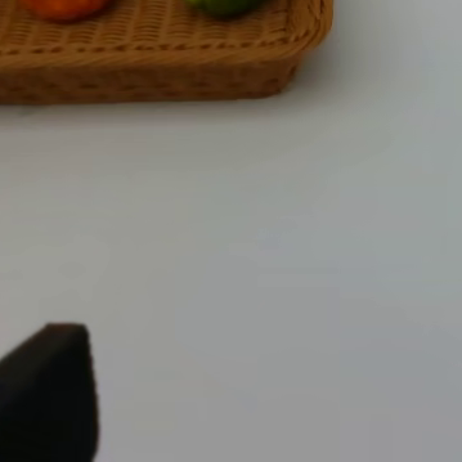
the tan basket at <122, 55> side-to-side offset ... left by 14 centimetres
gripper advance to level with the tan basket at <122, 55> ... 37 centimetres
